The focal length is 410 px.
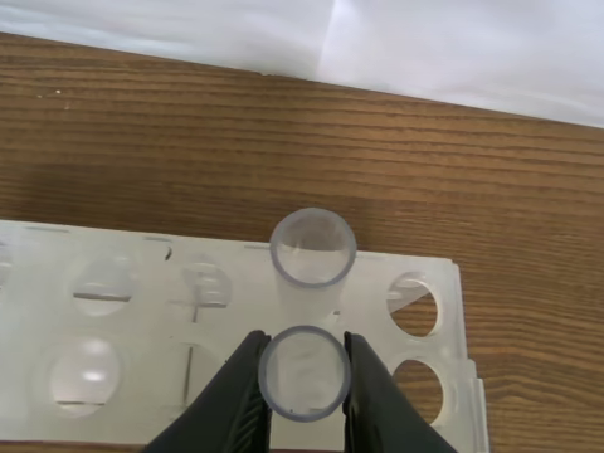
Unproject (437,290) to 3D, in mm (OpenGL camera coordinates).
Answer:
(41, -19, -125)

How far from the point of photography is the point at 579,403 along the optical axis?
0.678ft

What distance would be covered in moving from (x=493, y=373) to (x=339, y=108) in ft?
0.56

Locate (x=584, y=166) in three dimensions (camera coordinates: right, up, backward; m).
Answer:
(0.183, 0.039, -0.265)

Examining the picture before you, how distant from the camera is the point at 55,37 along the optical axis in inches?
9.68

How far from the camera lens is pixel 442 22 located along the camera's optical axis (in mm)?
215

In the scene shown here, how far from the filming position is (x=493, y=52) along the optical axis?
0.751ft

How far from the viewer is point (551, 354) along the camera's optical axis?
21.5cm

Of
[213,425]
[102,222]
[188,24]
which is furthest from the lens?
[188,24]

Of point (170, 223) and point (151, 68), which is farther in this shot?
point (151, 68)

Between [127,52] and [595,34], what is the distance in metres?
0.26

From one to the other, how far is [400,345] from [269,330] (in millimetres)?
38

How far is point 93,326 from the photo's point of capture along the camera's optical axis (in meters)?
0.11

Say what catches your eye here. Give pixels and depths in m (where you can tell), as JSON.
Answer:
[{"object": "rack", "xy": [29, 321], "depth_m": 0.108}, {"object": "test tube", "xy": [306, 365]}, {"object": "white backdrop", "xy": [471, 52], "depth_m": 0.230}]

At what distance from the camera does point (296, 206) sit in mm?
226

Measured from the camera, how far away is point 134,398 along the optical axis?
0.11 metres

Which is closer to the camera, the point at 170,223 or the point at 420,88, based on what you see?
the point at 170,223

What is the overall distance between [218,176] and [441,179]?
13.0 centimetres
